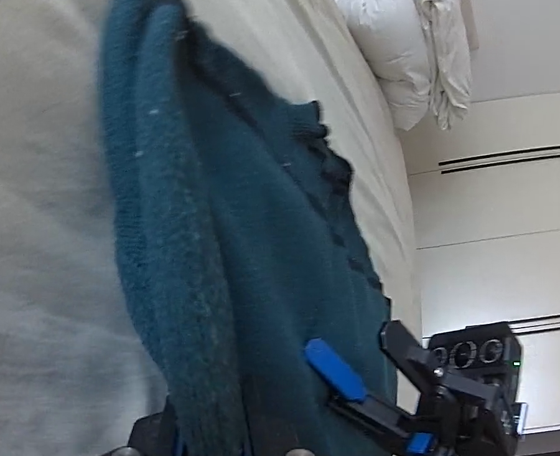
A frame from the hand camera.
The camera is separated from the point at <385, 173> by 0.930 metres.
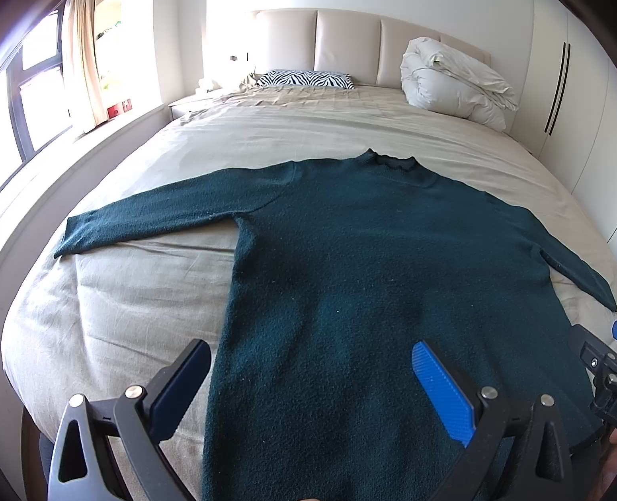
The camera is separated from the point at <223, 201> by 0.344 metres.
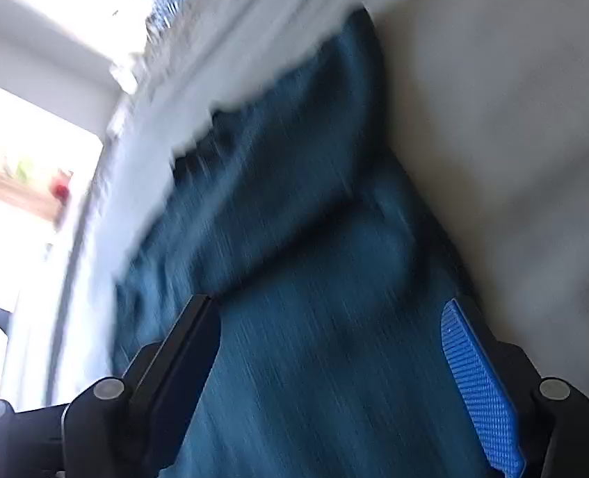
The camera is separated from the point at <71, 113> by 2.328 metres.
